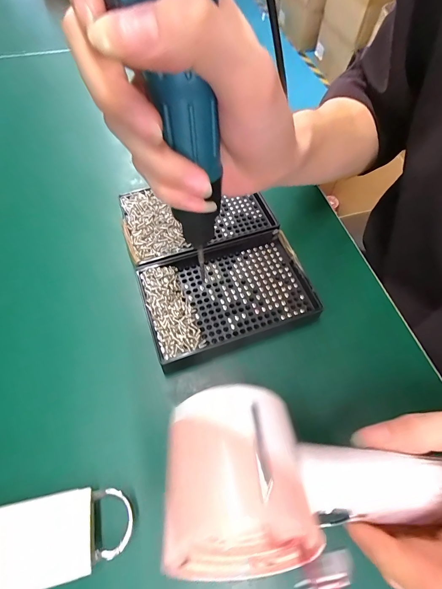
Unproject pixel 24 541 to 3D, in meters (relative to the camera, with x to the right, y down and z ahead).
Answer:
(-0.109, 0.137, 0.167)

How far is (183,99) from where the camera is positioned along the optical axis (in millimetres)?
126

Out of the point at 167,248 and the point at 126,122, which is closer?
the point at 126,122

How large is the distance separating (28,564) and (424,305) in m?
0.330

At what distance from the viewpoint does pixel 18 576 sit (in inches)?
6.26

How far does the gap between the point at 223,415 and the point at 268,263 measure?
162 millimetres

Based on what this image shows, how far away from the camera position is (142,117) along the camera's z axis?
12.0 cm

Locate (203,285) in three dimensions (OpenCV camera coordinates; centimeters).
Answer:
(-1.5, -0.8, 25.7)

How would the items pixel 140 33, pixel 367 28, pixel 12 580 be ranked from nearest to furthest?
1. pixel 140 33
2. pixel 12 580
3. pixel 367 28

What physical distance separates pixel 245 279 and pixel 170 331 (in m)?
0.081

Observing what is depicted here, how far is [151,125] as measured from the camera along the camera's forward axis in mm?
123

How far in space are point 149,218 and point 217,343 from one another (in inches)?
5.15

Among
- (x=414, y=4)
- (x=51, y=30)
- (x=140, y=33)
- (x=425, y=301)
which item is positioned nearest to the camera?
(x=140, y=33)

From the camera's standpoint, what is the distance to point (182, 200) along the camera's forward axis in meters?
0.151

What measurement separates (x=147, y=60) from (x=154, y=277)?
0.165 m

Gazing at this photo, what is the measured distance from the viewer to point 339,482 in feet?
0.455

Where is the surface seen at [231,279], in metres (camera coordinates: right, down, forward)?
(0.009, -0.013, 0.261)

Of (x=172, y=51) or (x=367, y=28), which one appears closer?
(x=172, y=51)

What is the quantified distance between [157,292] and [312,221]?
0.587 feet

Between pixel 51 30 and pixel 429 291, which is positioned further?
pixel 51 30

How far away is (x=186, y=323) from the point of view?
23.8 cm

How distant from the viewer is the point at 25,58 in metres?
0.468

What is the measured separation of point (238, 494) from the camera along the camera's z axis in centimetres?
11.1
